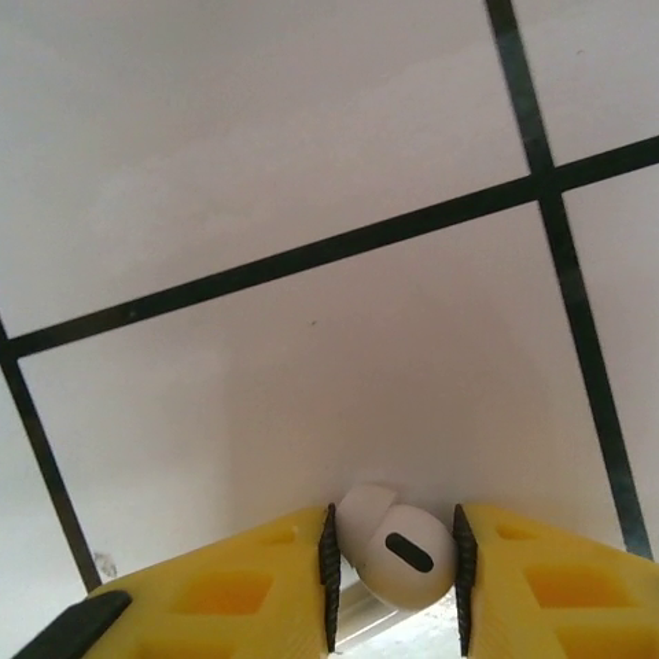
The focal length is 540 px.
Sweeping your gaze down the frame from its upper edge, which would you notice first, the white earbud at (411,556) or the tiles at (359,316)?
the tiles
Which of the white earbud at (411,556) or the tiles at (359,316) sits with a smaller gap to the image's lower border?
the white earbud
